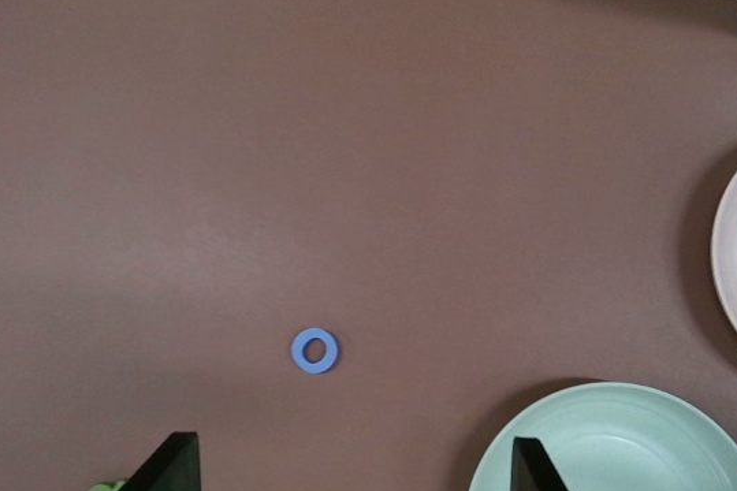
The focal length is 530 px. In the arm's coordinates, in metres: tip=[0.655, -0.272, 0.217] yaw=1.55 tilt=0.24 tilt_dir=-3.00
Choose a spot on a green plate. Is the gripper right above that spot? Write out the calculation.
Green plate: pixel (659, 421)
Spot straight below the gripper: (389, 392)
Gap right in the image ≈ 0.186 m
Gap up in the image ≈ -0.022 m
Image right, in the arm's axes = (cos(yaw), sin(yaw)) = (cos(1.55), sin(1.55)) = (0.021, 1.000)
Image up, in the arm's axes = (-sin(yaw), cos(yaw)) = (-1.000, 0.021)
Move = gap right * image right + gap up * image up = 0.186 * (0.021, 1.000) + (-0.022) * (-1.000, 0.021) = (0.026, 0.186) m
Target = tip + move = (0.655, -0.272) + (0.026, 0.186) = (0.681, -0.086) m
Length of the move = sqrt(0.026^2 + 0.186^2) = 0.188 m
Lined up (within 0.02 m)? 0.188 >= 0.02, so no
